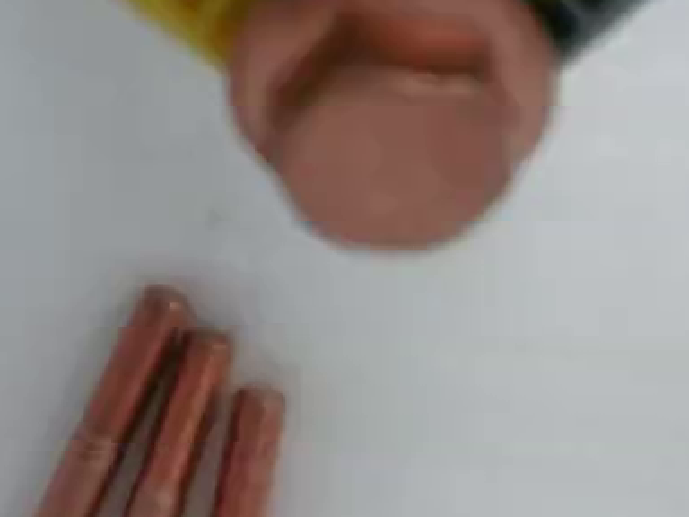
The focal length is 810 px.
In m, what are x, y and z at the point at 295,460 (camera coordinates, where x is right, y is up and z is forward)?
(-0.013, -0.053, 0.214)

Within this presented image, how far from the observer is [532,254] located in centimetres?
21.0

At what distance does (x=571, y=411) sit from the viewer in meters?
0.21

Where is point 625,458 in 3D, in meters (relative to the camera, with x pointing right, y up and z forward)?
(0.073, -0.052, 0.209)

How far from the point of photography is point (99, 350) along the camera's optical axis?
216 mm

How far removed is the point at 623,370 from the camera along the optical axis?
20.9 cm

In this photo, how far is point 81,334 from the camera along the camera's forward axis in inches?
8.51

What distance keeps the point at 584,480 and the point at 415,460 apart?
0.04 meters

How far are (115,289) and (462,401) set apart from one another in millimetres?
94

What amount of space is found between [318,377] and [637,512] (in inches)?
3.57

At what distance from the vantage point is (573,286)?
0.688 ft

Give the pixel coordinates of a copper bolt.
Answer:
[390,119]

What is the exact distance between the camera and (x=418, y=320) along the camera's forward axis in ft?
0.70

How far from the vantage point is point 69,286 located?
216mm

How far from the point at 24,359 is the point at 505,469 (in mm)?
127
